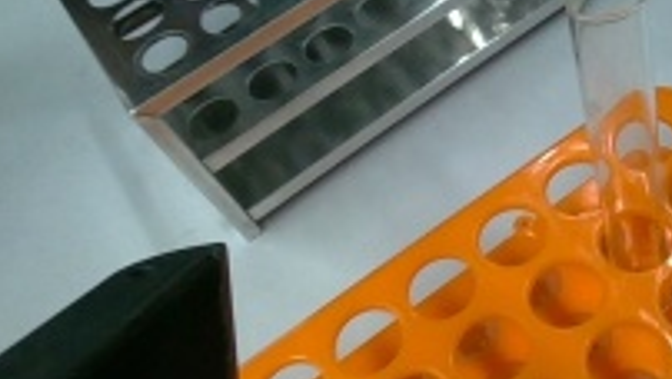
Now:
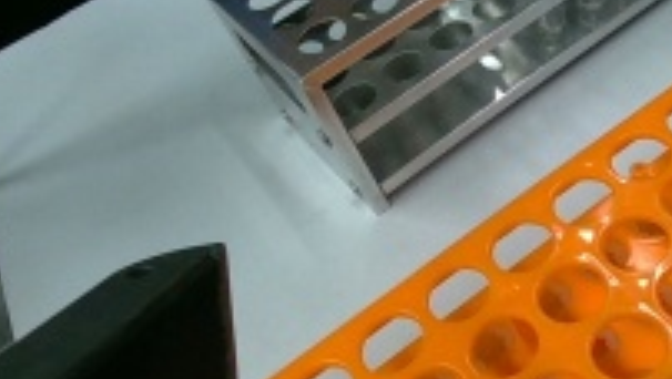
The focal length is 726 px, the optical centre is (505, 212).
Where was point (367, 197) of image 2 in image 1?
[235, 222]
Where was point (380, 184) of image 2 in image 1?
[247, 210]
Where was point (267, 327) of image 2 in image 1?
hidden
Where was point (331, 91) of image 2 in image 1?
[180, 113]
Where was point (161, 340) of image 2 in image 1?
on the gripper
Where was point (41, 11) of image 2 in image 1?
out of view
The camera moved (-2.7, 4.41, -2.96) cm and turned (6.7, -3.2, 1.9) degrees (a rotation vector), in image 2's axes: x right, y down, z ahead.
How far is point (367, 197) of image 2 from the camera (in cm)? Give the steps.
Match in image 1: (235, 222)
Lens distortion: small
Corrected for the turn = (235, 222) rotated by (-6.7, 3.2, -1.9) degrees = (280, 315)
Disparity in y = 315 - 197 = 118 px
Pixels from centre = 315 - 212 = 103 px
Depth = (focal length * move down - pixels from centre * move ahead) / disparity = (726 * 4.41 - 103 * (-2.96)) / 118 = (3201.66 - (-304.88)) / 118 = 3506.54 / 118 = 29.7 cm
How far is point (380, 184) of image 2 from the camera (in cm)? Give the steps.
Match in image 1: (247, 210)
Lens distortion: small
Corrected for the turn = (247, 210) rotated by (-6.7, 3.2, -1.9) degrees = (292, 302)
Disparity in y = 302 - 184 = 118 px
Pixels from centre = 302 - 212 = 90 px
Depth = (focal length * move down - pixels from centre * move ahead) / disparity = (726 * 4.41 - 90 * (-2.96)) / 118 = (3201.66 - (-266.4)) / 118 = 3468.06 / 118 = 29.4 cm
